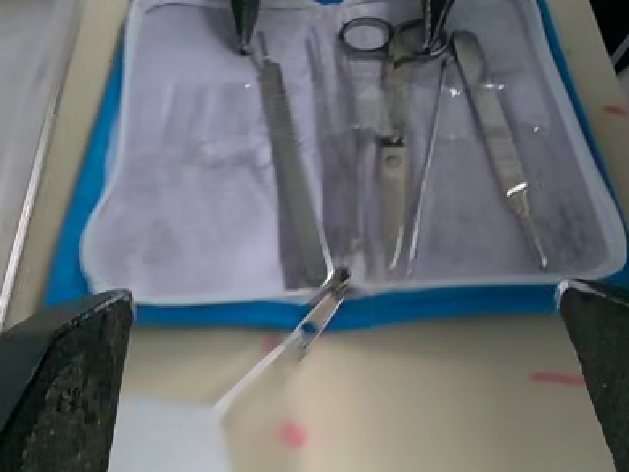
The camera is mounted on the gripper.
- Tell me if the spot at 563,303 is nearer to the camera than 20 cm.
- yes
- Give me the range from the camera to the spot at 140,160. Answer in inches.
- 8.6 in
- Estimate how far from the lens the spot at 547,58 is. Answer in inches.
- 9.9 in
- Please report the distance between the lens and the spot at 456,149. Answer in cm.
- 23.2 cm
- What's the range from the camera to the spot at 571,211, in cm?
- 21.2 cm
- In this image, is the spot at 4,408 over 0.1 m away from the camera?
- no
